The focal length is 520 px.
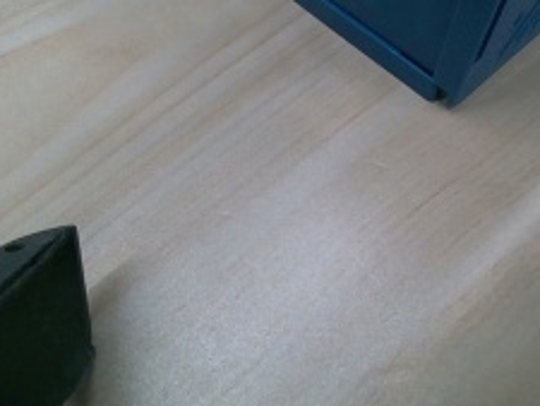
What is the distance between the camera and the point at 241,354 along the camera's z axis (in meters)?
0.097

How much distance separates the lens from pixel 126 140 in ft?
0.396

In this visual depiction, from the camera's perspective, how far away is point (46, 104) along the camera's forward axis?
0.126 m

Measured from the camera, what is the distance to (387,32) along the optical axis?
121 millimetres

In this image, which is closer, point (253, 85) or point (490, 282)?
point (490, 282)

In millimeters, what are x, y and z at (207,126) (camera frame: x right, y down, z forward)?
(-14, -18, 122)

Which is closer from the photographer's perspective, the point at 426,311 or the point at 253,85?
the point at 426,311

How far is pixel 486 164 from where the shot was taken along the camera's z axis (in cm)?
11.4

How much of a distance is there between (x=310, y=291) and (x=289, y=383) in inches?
0.70

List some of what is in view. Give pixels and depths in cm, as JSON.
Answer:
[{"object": "blue rack", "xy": [445, 6], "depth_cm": 10.5}]

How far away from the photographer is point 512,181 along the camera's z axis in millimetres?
112

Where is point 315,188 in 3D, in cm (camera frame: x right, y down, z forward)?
(1.0, -0.3, 11.3)

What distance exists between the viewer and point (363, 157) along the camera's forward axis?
0.382 ft

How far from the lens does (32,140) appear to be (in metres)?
0.122

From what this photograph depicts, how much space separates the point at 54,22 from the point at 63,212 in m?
0.058

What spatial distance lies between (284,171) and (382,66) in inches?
1.50

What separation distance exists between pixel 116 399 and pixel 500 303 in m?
0.075
